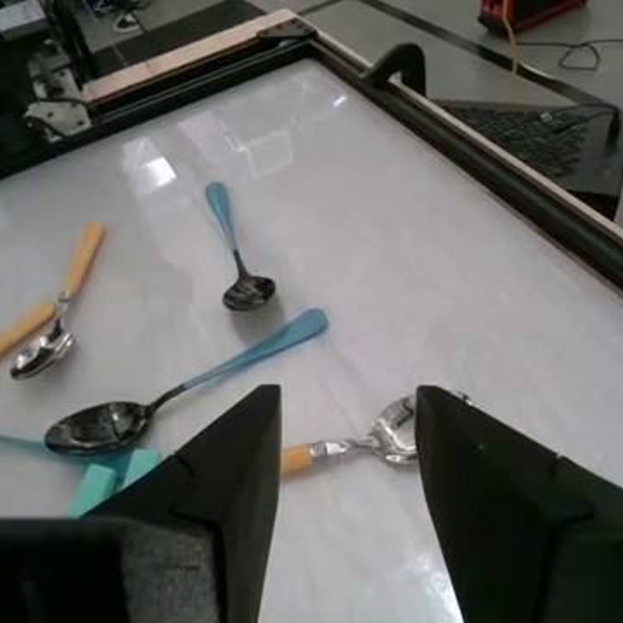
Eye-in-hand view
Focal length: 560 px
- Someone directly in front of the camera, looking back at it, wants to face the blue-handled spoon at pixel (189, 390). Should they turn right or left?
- Right.
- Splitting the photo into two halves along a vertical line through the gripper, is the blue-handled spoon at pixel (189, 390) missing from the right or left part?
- Right.
